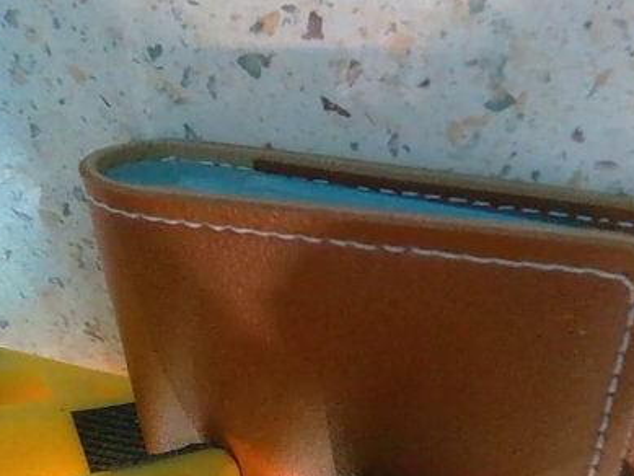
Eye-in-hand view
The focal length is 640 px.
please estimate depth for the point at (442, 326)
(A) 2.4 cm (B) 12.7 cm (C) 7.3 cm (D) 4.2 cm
C
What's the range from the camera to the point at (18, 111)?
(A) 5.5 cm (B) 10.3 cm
B
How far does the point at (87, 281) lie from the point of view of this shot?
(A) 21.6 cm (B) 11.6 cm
B
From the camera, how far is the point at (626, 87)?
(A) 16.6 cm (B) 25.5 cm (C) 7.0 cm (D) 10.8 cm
C
